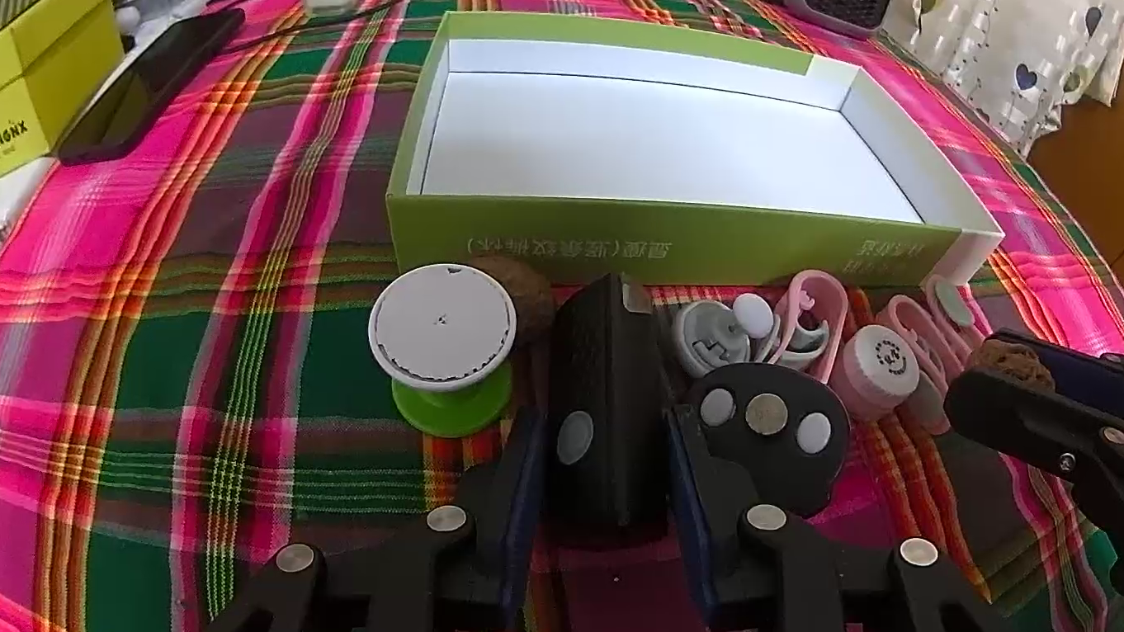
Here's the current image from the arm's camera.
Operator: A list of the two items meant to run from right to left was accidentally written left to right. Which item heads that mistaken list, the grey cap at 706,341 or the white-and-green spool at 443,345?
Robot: the white-and-green spool
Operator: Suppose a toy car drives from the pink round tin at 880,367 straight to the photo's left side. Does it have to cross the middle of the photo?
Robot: yes
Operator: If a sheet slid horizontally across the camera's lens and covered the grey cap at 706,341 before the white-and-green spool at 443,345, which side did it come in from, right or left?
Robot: right
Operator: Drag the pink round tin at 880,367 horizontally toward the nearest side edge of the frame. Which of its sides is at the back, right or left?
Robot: left
